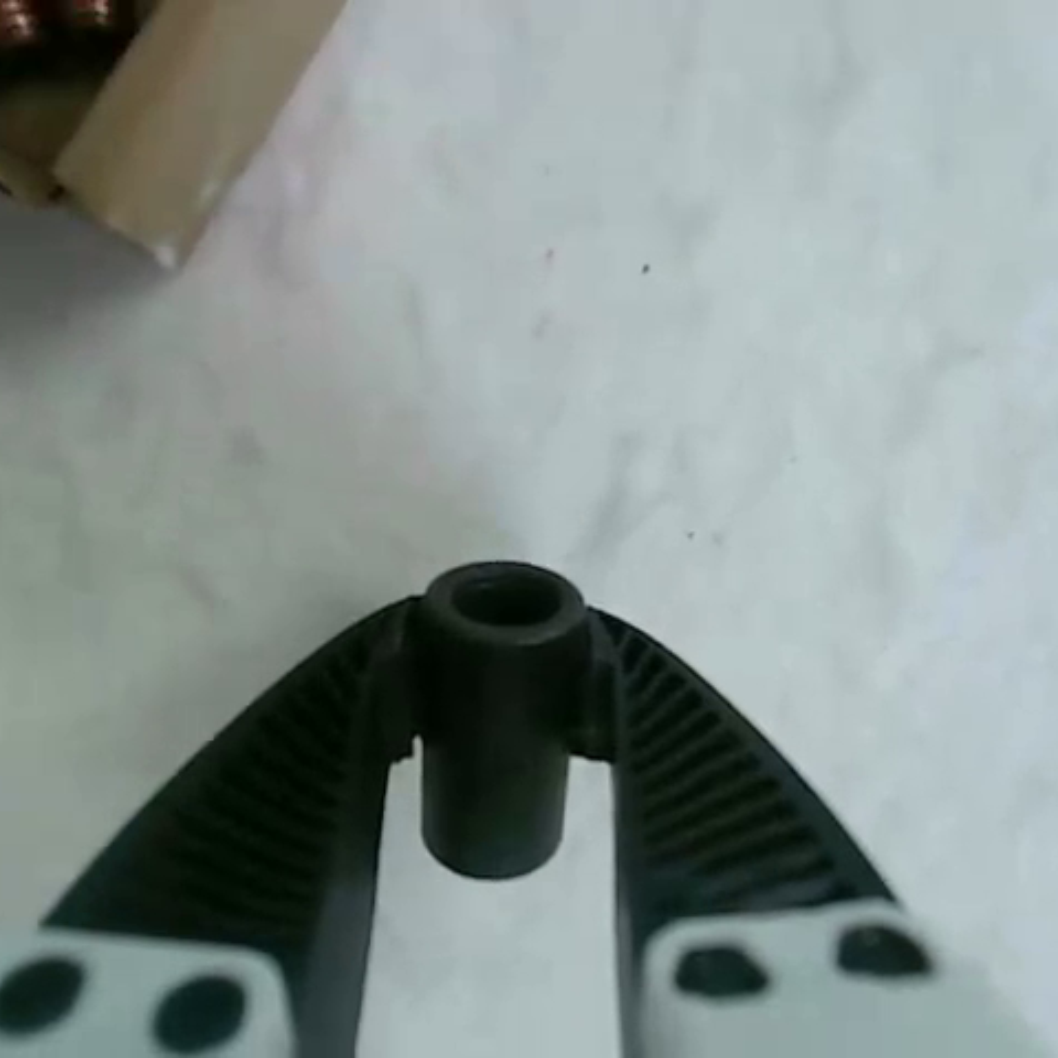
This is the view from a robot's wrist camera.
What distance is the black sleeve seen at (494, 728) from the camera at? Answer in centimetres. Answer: The distance between the lens and the black sleeve seen at (494, 728) is 12.2 cm.
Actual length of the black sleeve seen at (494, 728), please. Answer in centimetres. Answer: End to end, the black sleeve seen at (494, 728) spans about 4.2 cm.
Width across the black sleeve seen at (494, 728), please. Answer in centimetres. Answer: The black sleeve seen at (494, 728) is approximately 2.1 cm in width.
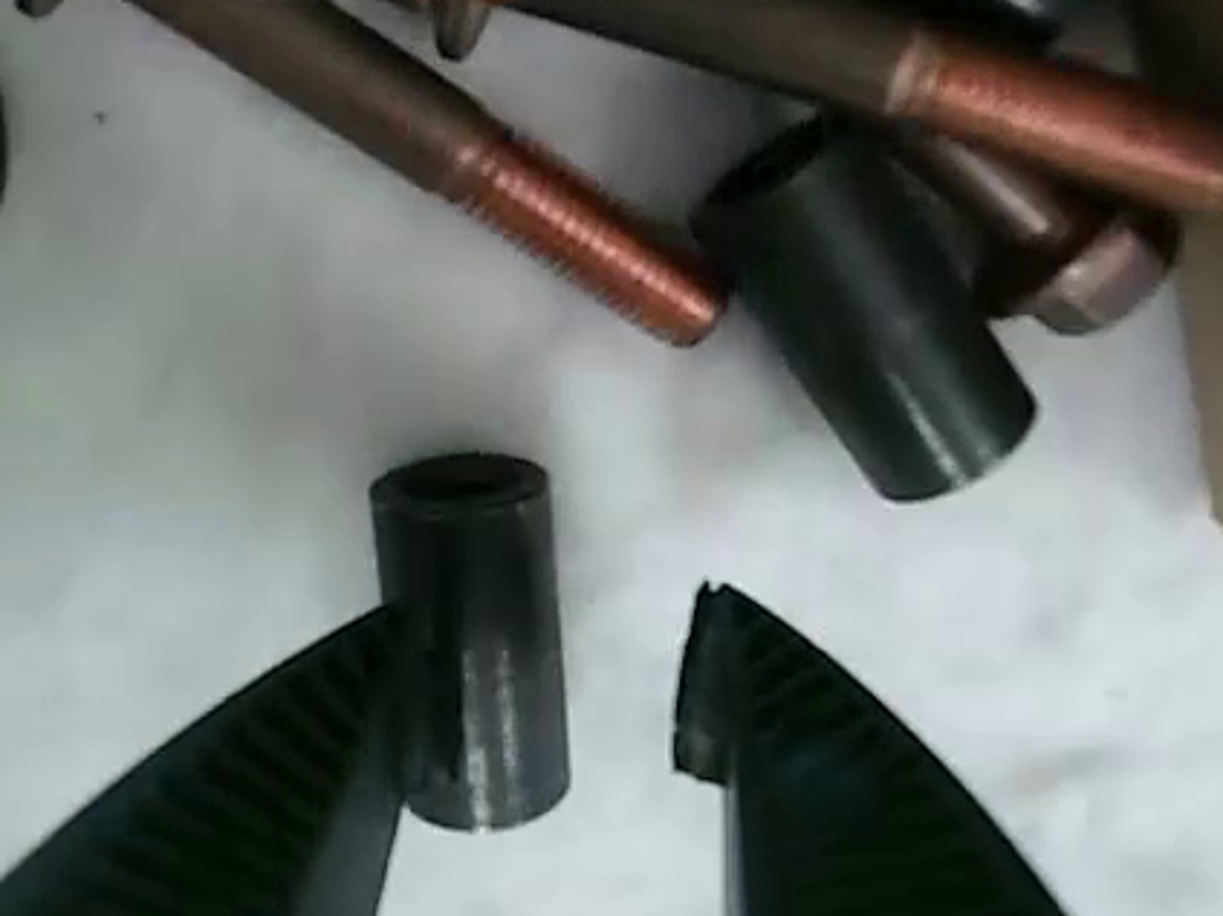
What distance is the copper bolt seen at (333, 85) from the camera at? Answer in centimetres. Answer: The distance between the lens and the copper bolt seen at (333, 85) is 12.2 cm.
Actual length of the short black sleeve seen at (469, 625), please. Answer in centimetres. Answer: End to end, the short black sleeve seen at (469, 625) spans about 4.1 cm.
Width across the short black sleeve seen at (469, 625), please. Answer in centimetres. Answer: The short black sleeve seen at (469, 625) is approximately 1.6 cm in width.
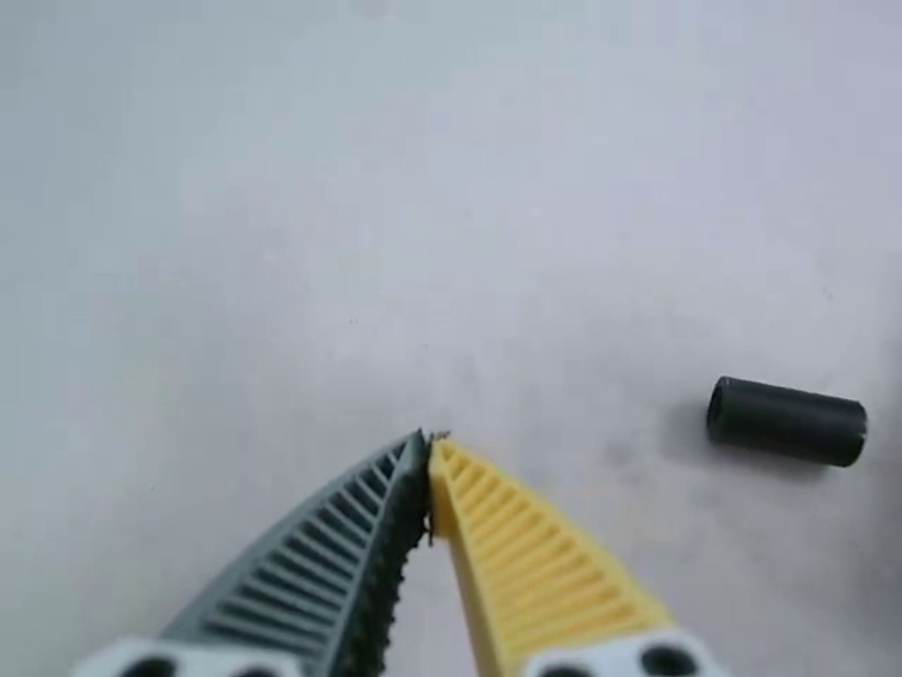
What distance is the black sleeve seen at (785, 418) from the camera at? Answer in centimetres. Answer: The distance between the lens and the black sleeve seen at (785, 418) is 16.0 cm.
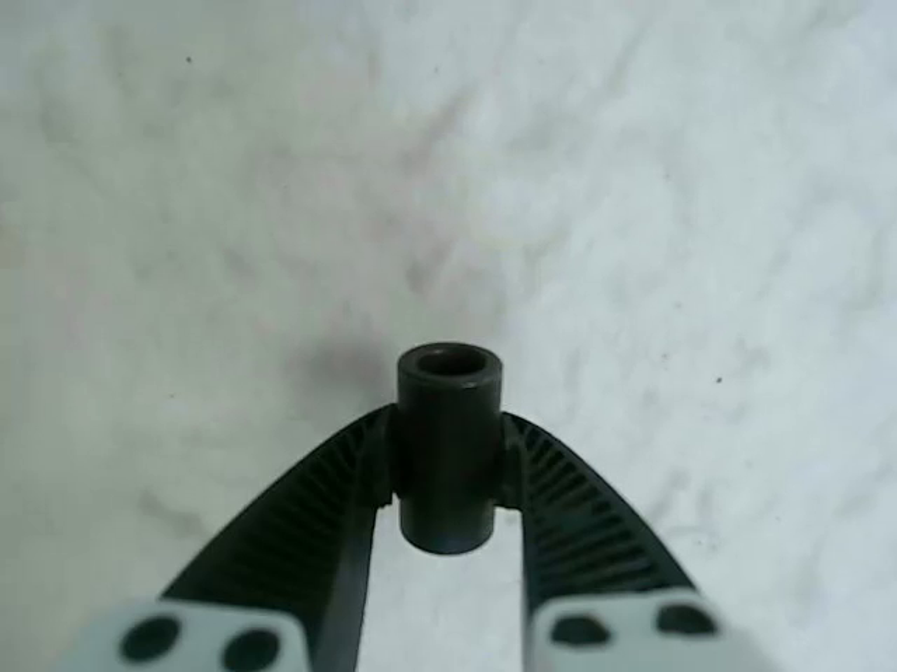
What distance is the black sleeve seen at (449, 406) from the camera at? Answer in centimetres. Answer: The distance between the lens and the black sleeve seen at (449, 406) is 11.3 cm.
